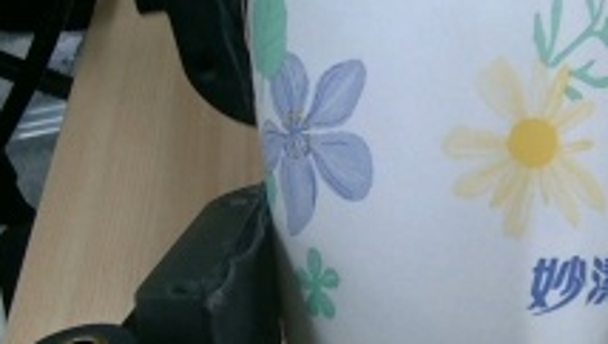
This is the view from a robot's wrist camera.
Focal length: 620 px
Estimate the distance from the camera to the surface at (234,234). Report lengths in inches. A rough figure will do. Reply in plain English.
About 3 inches from the camera.
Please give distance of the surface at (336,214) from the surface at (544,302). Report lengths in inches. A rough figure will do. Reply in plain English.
I'd say 1 inch.
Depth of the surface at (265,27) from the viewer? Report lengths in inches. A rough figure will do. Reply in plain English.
It's 3 inches away.
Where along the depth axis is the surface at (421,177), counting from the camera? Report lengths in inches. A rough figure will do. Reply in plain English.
Maybe 3 inches.
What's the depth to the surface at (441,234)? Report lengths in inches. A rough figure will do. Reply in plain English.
The depth is 3 inches.
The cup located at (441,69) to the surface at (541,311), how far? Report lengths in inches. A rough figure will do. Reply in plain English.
Estimated: 1 inch.
